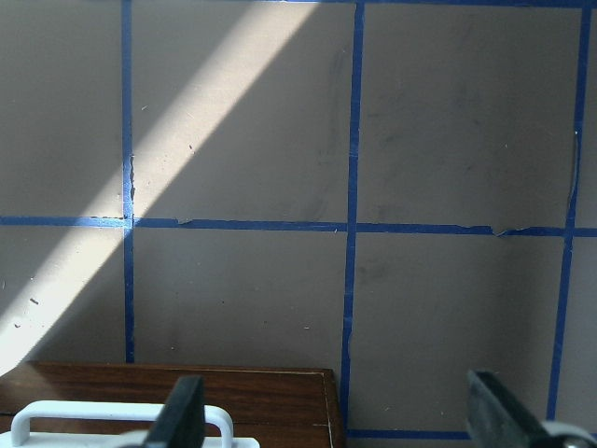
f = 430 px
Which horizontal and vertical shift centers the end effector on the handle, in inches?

7.9 inches to the left; 3.8 inches down

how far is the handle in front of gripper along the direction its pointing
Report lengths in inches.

6.2 inches

